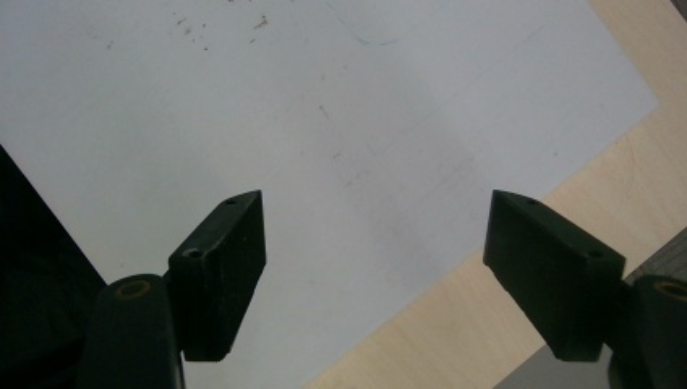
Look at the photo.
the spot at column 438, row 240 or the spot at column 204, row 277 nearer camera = the spot at column 204, row 277
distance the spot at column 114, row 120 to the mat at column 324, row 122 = 0.181 m
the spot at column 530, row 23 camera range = 0.325 m
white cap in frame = N
